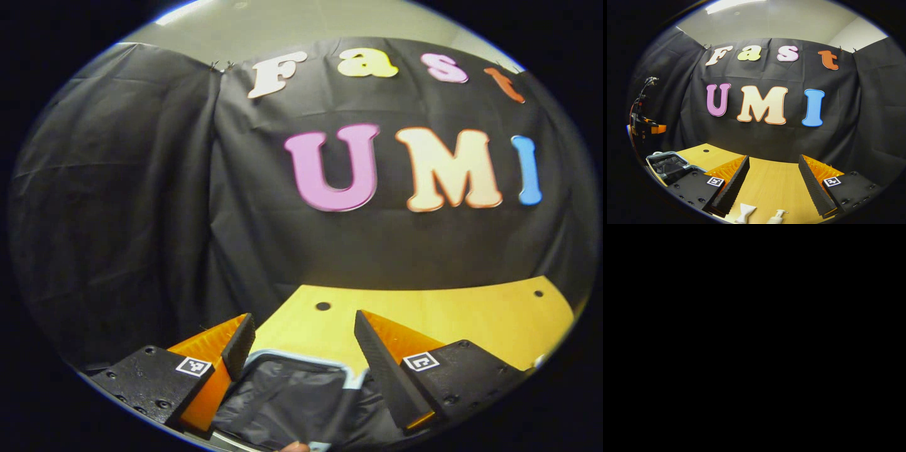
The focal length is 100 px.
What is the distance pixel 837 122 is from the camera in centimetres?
61.2

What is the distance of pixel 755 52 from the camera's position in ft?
2.84

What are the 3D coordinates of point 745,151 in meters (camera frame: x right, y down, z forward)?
(-0.110, 0.383, 0.797)

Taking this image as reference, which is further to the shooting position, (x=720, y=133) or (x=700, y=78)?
(x=700, y=78)

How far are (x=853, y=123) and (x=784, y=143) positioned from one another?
67.3cm

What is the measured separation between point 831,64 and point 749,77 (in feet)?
2.67

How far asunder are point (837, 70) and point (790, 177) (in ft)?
3.62

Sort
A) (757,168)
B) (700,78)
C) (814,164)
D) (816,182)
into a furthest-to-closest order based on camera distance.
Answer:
(700,78) > (757,168) > (814,164) > (816,182)

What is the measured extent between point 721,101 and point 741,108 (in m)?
0.20

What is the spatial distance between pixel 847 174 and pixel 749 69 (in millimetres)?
956

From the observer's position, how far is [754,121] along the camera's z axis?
2.533ft

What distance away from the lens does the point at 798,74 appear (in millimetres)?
735

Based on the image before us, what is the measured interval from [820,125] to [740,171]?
0.76 m

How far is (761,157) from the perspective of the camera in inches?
30.21

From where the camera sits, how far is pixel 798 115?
0.71m

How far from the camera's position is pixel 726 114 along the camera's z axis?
32.59 inches

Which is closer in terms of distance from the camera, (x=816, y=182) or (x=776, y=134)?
(x=816, y=182)

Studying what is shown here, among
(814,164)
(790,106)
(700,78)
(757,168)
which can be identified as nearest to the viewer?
(814,164)

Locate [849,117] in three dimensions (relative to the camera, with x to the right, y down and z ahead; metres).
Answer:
(0.789, 0.048, 0.584)

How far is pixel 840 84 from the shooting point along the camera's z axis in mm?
625

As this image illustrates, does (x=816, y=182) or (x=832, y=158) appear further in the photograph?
(x=832, y=158)

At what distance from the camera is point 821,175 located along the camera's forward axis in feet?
0.23

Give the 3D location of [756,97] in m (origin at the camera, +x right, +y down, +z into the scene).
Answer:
(-0.006, -0.128, 0.778)
